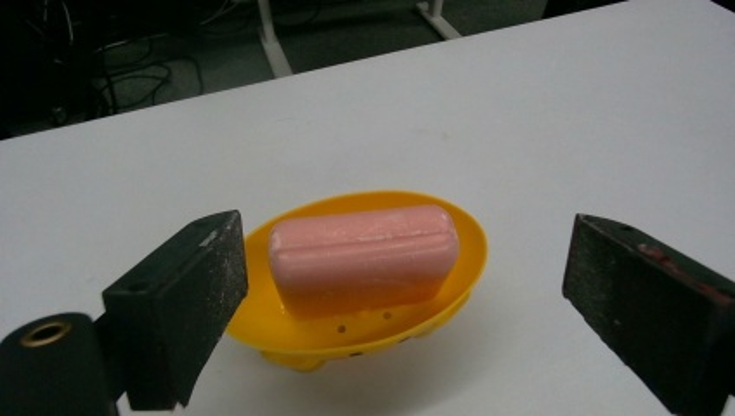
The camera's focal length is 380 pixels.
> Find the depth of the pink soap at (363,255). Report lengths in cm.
14.9 cm
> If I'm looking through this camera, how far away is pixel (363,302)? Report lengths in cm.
17.0 cm
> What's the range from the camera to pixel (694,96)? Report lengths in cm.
34.2 cm
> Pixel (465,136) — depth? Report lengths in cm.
30.2 cm
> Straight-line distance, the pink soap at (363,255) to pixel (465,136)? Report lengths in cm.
18.9 cm
